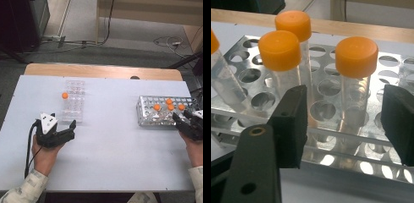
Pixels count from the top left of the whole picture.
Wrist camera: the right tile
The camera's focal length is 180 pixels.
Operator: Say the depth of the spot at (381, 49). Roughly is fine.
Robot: 12 inches
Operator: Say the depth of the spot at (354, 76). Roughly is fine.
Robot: 3 inches
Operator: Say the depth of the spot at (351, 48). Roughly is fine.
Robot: 3 inches
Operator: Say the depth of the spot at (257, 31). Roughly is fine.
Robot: 14 inches
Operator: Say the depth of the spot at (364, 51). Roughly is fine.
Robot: 3 inches
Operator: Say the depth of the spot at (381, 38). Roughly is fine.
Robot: 14 inches
